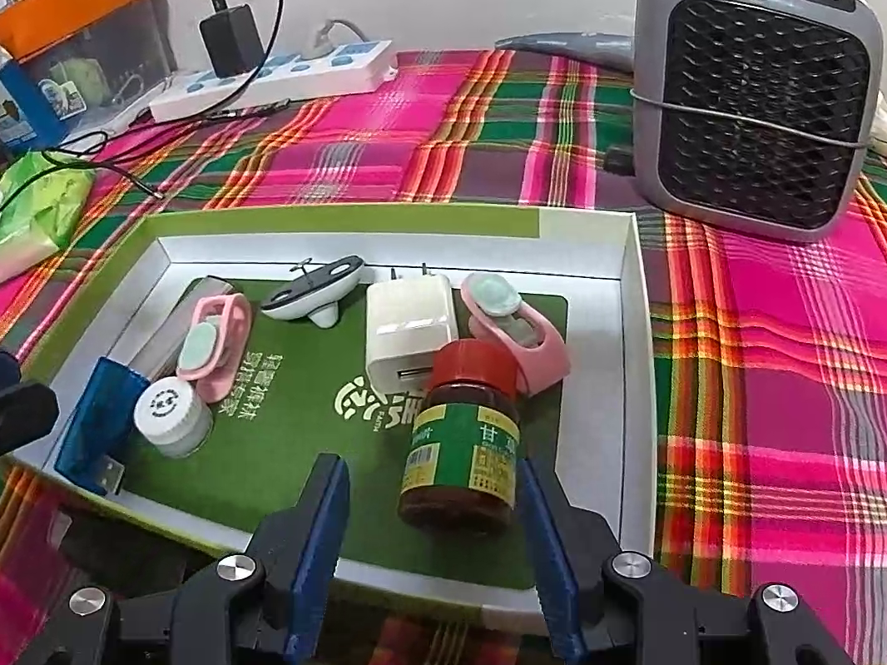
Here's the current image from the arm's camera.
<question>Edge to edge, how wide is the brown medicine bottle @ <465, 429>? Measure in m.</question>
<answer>0.029</answer>
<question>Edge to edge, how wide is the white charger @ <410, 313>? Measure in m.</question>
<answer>0.032</answer>
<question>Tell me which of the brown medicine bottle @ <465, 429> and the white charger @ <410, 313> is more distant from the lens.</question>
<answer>white charger</answer>
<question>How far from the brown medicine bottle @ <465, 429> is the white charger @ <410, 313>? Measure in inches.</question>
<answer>2.3</answer>
